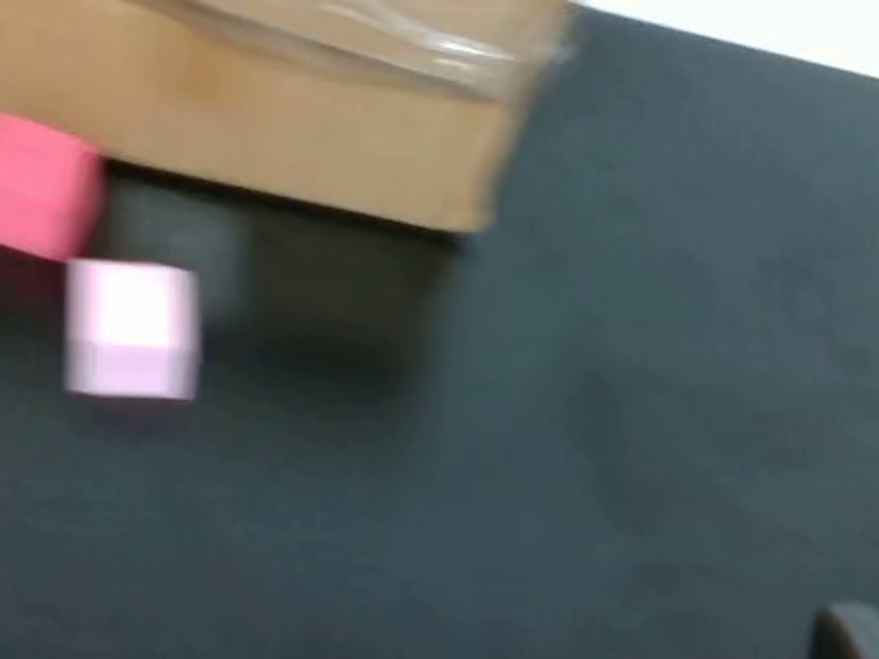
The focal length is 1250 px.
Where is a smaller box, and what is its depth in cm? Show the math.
Pixel: (131, 342)
Endpoints: (132, 264), (132, 396)
Apparent size = 396 - 264 = 132 px
Physical size: about 5.0 cm
Depth = focal length * physical size / apparent size = 1250 * 5.0 / 132 = 47.3 cm
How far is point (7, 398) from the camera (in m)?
0.47
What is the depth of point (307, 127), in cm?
52.5
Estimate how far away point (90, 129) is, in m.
0.54
